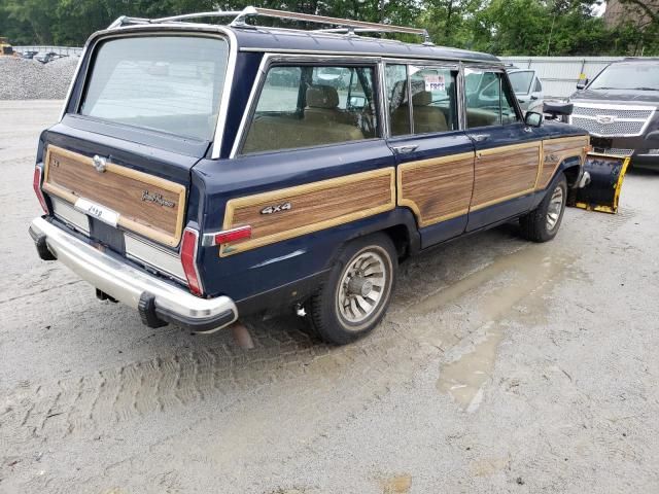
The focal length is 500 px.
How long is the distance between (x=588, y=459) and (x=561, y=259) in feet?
9.88

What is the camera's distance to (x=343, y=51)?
3.09m

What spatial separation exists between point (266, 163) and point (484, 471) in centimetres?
192

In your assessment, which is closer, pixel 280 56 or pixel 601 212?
pixel 280 56

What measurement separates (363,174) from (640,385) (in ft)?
7.21

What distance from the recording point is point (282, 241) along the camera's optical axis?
9.00ft

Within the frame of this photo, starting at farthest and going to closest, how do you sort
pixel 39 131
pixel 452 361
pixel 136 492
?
1. pixel 39 131
2. pixel 452 361
3. pixel 136 492

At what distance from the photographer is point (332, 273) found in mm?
3174

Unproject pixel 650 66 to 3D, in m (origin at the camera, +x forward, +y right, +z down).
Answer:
(9.94, 6.33, -3.57)

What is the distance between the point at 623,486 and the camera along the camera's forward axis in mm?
2424

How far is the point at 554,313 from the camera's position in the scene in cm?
407

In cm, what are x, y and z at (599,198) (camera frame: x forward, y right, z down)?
(680, 365, -66)

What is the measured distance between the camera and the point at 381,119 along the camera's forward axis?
3.39m

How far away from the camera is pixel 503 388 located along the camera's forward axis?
10.2 feet

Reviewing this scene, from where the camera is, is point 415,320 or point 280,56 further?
point 415,320

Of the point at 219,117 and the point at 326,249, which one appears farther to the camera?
the point at 326,249

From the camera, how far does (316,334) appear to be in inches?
136

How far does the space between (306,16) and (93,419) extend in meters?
2.72

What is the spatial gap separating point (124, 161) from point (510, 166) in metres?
3.24

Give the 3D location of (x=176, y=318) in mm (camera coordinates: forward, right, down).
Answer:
(2516, -764, 358)

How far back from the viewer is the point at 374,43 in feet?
11.0

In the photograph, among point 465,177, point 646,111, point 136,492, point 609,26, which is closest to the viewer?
point 136,492

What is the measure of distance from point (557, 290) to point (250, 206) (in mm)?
3165
